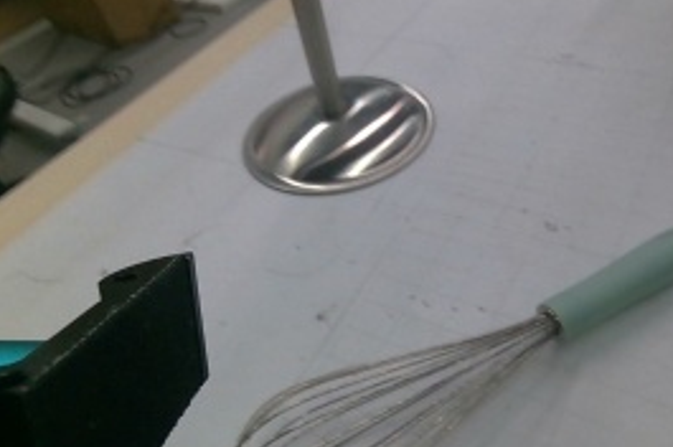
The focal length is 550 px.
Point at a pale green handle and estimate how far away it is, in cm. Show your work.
Position in the image: (664, 260)
Endpoints: (627, 252), (651, 294)
Span in pixels = √((651 - 627)² + (294 - 252)²) = 48 px
Actual span ≈ 2.4 cm
Depth = focal length × actual span / span in pixels = 550 × 2.4 / 48 = 27.5 cm
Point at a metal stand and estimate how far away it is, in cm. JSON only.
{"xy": [341, 133], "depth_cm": 41.0}
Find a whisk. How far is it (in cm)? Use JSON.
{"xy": [341, 433], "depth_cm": 25.9}
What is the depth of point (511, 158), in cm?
38.1
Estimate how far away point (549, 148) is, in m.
0.383
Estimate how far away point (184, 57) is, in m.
1.902
